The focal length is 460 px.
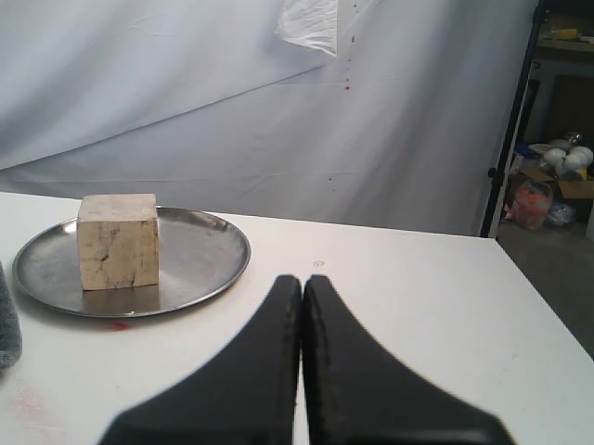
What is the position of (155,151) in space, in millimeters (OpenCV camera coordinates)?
(-375, -139, 1220)

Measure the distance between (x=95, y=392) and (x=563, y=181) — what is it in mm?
3184

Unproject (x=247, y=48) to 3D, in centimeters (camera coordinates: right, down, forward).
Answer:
(-12.1, -38.2, 113.1)

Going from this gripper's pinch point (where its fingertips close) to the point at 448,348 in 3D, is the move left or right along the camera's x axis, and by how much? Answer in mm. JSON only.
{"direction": "right", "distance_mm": 150}

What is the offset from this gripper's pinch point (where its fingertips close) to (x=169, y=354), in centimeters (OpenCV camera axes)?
(-11.6, 10.3, 29.5)

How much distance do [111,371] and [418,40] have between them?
1.035 metres

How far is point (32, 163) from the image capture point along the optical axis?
4.006 ft

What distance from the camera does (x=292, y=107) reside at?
119.1 cm

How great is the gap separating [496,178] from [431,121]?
0.784 ft

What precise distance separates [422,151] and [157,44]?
2.411ft

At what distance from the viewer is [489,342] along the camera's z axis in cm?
47.2

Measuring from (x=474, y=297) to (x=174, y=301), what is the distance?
34.8 centimetres

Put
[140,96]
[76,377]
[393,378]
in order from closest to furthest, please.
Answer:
[393,378], [76,377], [140,96]

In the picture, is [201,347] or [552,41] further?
[552,41]

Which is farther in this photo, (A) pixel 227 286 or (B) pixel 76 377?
(A) pixel 227 286

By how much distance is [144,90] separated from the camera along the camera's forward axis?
115.6cm

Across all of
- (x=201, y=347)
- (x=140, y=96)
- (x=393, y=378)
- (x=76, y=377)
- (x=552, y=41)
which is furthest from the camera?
(x=552, y=41)

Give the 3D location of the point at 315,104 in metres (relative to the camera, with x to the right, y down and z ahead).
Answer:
(0.049, -0.259, 1.191)

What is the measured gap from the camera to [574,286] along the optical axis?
214.1cm

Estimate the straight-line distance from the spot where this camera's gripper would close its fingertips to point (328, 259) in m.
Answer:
0.487

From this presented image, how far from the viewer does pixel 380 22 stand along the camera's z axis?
1124mm

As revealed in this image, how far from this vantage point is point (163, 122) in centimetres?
119.2

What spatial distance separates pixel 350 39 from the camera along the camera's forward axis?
1.136 m

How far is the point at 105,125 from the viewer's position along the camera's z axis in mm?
1186

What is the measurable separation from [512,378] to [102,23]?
43.41 inches

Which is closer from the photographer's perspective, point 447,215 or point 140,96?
point 140,96

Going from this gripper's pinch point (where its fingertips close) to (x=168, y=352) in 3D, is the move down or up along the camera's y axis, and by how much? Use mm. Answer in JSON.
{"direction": "down", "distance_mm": 102}
